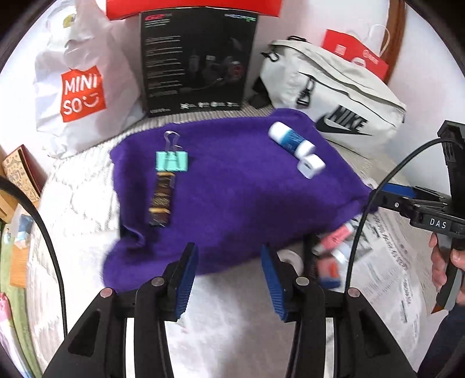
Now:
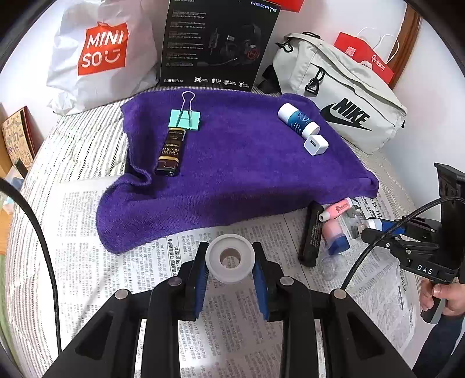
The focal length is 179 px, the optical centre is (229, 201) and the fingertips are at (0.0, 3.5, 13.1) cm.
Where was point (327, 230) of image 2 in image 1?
[322, 264]
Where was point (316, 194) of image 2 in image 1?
[313, 223]
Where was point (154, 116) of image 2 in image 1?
[141, 162]
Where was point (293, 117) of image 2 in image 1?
[285, 138]
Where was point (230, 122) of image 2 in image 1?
[219, 155]
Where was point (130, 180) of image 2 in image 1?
[125, 244]
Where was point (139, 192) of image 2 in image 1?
[136, 252]
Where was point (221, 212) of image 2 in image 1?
[215, 261]
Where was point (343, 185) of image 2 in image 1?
[342, 208]
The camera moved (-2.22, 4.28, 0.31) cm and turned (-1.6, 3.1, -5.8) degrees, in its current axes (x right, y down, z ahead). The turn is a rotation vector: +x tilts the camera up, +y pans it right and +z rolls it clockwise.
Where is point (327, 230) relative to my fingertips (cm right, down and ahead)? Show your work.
In image 1: (322, 264)
Lens distortion: too large to triangulate
Depth by eye ≈ 16.6 cm
Right of the camera ≈ 10.3 cm
Down from the camera ≈ 3.0 cm
From the fingertips = (right, down, depth) - fingertips = (10.3, 3.0, 16.6) - (0.0, 3.5, 13.1) = (10.3, -0.5, 3.5) cm
Would closing now pinch that exact spot? no
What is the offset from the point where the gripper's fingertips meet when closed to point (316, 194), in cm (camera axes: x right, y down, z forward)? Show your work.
In image 1: (313, 223)
Lens distortion: too large to triangulate
Depth by eye ≈ 18.0 cm
Right of the camera ≈ 9.6 cm
Down from the camera ≈ -0.9 cm
From the fingertips = (right, down, depth) - fingertips = (9.6, -0.9, 18.0) - (0.0, 3.5, 13.1) = (9.6, -4.4, 4.9) cm
Would closing now pinch that exact spot? no
